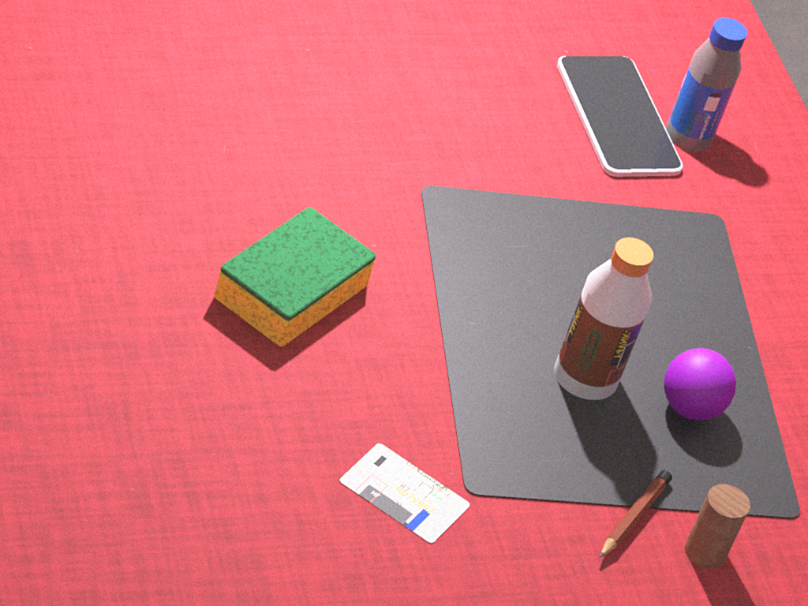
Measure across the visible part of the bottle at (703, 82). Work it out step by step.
Physical span: about 4.3 cm
Edges: (686, 75), (731, 93)
Span in the image = sqrt((731 - 686)^2 + (93 - 75)^2) = 48 px
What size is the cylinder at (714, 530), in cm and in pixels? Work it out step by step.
Physical span: about 6.7 cm
Edges: (698, 565), (735, 486)
Span in the image = sqrt((735 - 698)^2 + (565 - 486)^2) = 87 px
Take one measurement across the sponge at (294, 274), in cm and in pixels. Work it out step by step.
Physical span: about 7.9 cm
Edges: (266, 235), (324, 315)
Span in the image = sqrt((324 - 266)^2 + (315 - 235)^2) = 99 px
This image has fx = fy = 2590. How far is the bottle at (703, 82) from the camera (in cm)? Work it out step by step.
Depth = focal length * physical span / span in the image = 2590 * 4.3 / 48 = 232.0 cm
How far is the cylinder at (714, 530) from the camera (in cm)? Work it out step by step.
Depth = focal length * physical span / span in the image = 2590 * 6.7 / 87 = 199.5 cm
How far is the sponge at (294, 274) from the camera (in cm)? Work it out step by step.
Depth = focal length * physical span / span in the image = 2590 * 7.9 / 99 = 206.7 cm
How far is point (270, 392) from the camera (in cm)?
197.4
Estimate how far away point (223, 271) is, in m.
2.009
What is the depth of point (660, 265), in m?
2.176
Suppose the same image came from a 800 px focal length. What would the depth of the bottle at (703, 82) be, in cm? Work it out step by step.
Depth = focal length * physical span / span in the image = 800 * 4.3 / 48 = 71.7 cm
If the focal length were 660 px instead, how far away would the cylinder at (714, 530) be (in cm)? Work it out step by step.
Depth = focal length * physical span / span in the image = 660 * 6.7 / 87 = 50.8 cm
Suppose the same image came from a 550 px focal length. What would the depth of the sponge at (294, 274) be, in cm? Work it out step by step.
Depth = focal length * physical span / span in the image = 550 * 7.9 / 99 = 43.9 cm
